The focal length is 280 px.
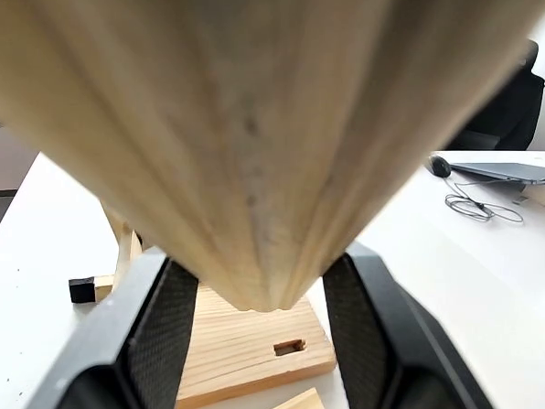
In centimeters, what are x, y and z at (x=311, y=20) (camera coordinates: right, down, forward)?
(0.5, -2.4, 3.9)

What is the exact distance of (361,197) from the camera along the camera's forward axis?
2.33 inches

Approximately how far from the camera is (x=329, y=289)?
86 millimetres

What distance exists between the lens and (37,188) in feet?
1.620

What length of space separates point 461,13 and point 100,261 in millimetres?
452

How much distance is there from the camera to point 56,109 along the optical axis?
0.043 metres

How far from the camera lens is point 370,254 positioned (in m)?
0.077

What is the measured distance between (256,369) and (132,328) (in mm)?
260

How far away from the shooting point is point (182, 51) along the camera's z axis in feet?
0.133

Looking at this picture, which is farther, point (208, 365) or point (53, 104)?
point (208, 365)

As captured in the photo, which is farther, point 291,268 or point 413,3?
point 291,268

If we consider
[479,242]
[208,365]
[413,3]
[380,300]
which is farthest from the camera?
[479,242]

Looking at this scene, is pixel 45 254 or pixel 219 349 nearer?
pixel 219 349

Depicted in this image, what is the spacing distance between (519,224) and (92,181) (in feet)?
2.721

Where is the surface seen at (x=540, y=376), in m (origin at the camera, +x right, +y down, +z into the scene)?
(0.340, 0.217, 0.329)

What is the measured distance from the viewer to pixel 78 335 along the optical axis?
2.19 inches

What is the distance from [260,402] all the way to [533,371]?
0.353 metres

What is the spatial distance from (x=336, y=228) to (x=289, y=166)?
0.071 feet

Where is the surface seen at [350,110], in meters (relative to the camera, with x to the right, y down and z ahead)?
(0.012, -0.015, 0.046)

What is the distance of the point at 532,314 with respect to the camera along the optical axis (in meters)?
0.414

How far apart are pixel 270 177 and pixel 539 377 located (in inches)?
19.27

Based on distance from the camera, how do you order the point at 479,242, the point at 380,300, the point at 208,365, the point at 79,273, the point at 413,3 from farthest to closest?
the point at 479,242
the point at 79,273
the point at 208,365
the point at 380,300
the point at 413,3

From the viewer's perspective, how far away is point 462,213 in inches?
24.93
